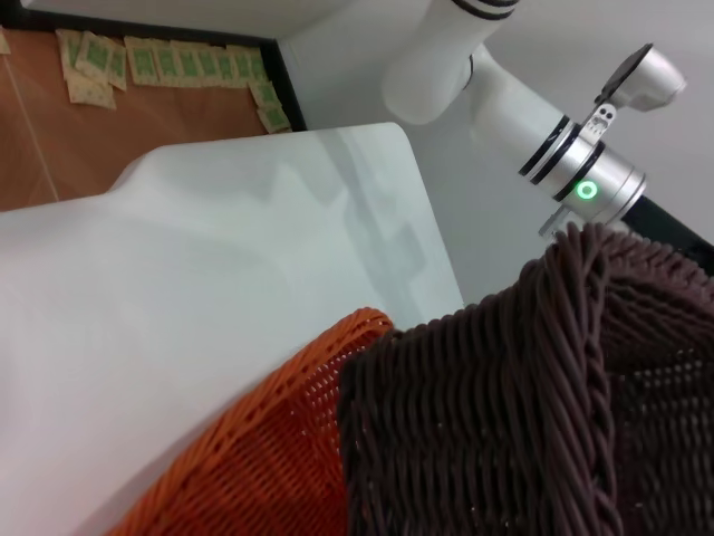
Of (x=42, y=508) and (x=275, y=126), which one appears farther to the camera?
(x=275, y=126)

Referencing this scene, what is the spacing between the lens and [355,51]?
166.8cm

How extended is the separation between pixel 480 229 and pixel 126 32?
2.851 feet

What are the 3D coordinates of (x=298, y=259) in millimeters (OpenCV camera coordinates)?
(-52, -8, 534)

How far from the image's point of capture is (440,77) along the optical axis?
0.507 meters

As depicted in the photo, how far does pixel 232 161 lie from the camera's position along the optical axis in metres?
0.496

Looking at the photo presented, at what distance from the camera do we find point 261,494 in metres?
0.422

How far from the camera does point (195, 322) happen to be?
1.405 feet

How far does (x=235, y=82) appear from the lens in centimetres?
174.6

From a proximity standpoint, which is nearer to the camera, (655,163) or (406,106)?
(406,106)

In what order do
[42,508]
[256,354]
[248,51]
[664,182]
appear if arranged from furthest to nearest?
1. [248,51]
2. [664,182]
3. [256,354]
4. [42,508]

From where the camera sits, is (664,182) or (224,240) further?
(664,182)

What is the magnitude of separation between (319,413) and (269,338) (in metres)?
0.064

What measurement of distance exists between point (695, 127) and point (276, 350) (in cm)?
103.0

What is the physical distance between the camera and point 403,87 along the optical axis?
20.63 inches

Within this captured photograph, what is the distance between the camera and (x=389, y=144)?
2.353 feet

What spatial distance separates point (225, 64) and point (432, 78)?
1341mm

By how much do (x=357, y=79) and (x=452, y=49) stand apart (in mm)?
1247

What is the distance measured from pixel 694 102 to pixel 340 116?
2.795ft

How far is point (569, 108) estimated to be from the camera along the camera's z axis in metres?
1.363

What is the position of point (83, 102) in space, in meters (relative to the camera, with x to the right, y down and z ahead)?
(-0.551, -0.328, 1.337)

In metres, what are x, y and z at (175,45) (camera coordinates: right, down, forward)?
(-0.441, -0.524, 1.592)

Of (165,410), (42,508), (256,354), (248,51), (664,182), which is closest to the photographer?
(42,508)
